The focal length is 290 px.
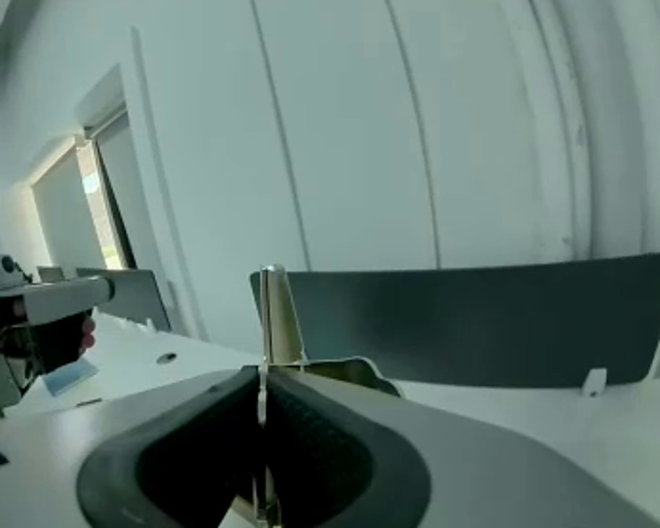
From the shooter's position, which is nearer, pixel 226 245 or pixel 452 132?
pixel 452 132

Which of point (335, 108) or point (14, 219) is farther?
point (14, 219)

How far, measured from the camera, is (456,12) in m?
0.42

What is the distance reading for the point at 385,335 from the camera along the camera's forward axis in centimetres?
58.0

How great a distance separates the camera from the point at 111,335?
911mm

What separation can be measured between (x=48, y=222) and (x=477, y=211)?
272.8 cm

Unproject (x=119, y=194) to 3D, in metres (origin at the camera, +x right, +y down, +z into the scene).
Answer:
(-1.053, -0.338, 1.176)

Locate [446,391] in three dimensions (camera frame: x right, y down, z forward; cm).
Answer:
(23.8, 25.3, 56.9)

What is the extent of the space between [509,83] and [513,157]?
136 millimetres

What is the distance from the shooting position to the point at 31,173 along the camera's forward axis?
53.61 inches

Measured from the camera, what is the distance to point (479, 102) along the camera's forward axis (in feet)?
1.58

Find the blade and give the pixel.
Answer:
[270, 308]

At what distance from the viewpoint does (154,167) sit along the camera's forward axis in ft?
2.56

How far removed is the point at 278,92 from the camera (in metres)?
0.59

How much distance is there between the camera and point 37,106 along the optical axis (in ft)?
3.34

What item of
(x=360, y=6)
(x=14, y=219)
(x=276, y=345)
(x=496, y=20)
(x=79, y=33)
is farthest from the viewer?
(x=14, y=219)

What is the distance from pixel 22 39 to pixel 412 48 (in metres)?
2.63

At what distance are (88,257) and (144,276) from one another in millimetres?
1076
